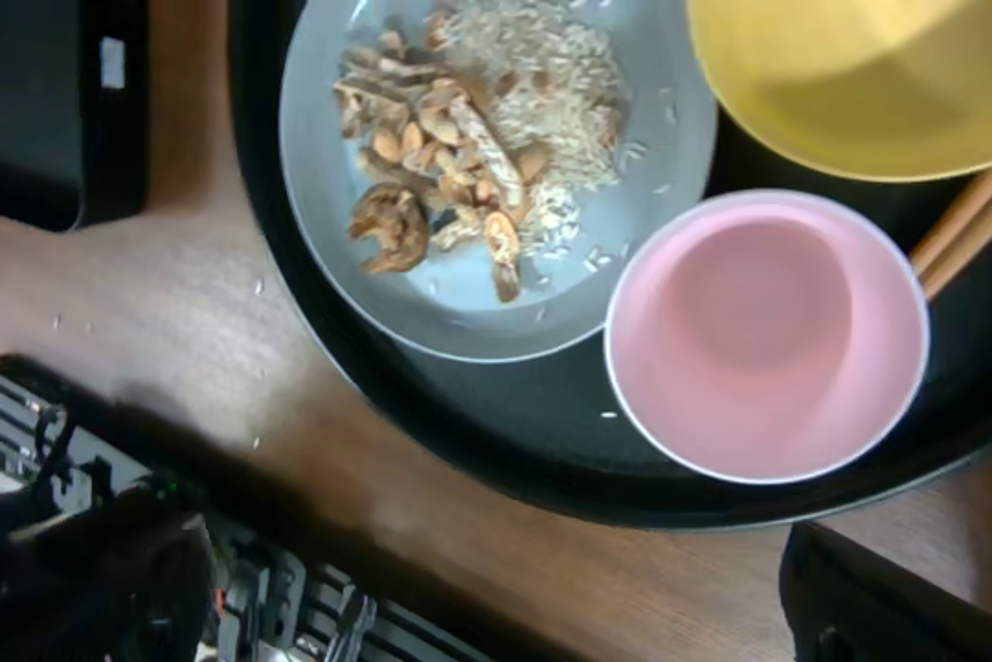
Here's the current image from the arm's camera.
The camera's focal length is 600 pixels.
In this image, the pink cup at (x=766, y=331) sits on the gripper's right.
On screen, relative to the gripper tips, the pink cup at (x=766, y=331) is higher.
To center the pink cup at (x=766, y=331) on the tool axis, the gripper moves 10.2 centimeters to the right and 2.3 centimeters down.
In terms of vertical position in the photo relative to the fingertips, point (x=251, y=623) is further down.
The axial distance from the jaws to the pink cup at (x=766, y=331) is 13.2 centimeters.
